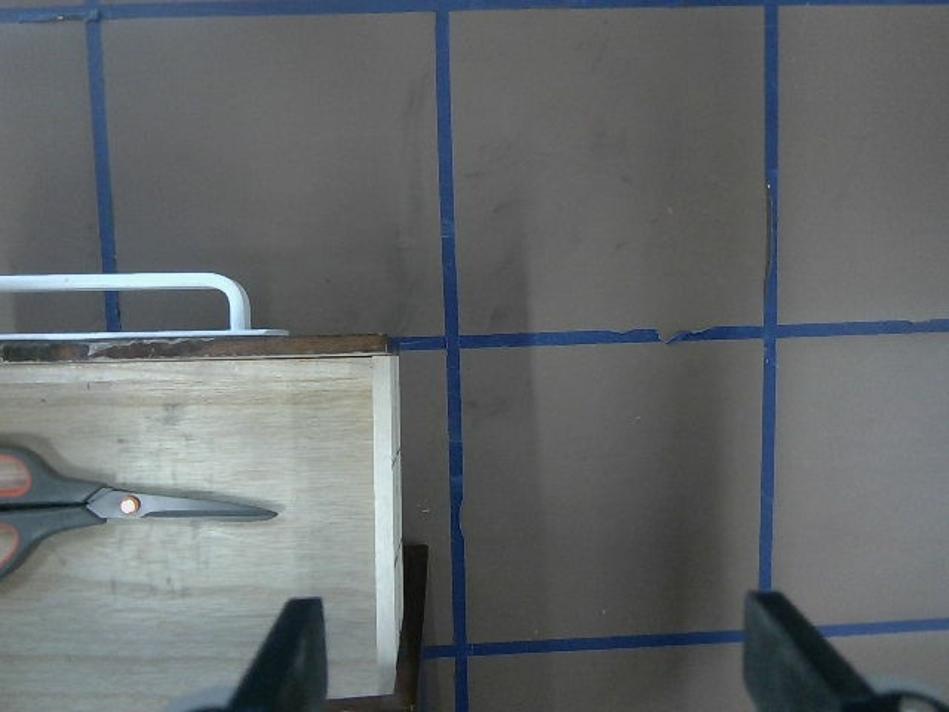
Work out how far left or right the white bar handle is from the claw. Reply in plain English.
From here, 24.4 centimetres left.
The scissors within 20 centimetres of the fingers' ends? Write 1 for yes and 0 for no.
0
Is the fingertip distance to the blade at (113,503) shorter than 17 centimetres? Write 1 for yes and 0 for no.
0
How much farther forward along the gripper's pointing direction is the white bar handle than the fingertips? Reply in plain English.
About 22.2 centimetres, forward only.
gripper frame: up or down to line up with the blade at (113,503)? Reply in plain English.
Move down.
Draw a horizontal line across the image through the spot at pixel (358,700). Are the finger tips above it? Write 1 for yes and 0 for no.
1.
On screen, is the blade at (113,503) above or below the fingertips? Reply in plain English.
In the picture, the blade at (113,503) is above the fingertips.
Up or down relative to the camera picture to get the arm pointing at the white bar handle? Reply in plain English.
The answer is up.
